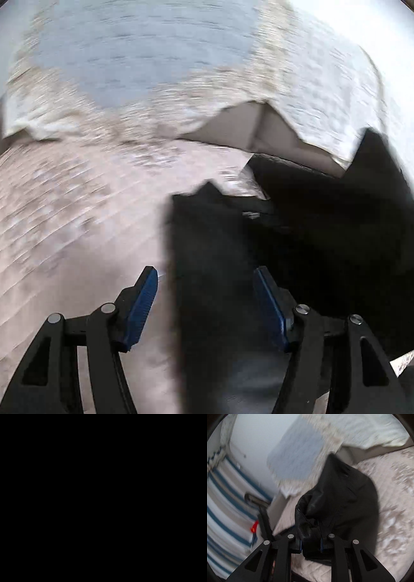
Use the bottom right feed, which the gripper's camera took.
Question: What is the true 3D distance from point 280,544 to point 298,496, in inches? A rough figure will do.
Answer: around 24 inches

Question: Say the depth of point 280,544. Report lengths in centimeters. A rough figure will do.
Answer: around 6 centimeters

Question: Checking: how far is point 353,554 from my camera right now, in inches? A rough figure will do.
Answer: around 2 inches

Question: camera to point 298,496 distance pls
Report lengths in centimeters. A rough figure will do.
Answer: around 66 centimeters

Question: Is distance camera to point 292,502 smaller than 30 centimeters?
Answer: no

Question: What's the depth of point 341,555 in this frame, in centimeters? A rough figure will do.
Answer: around 5 centimeters

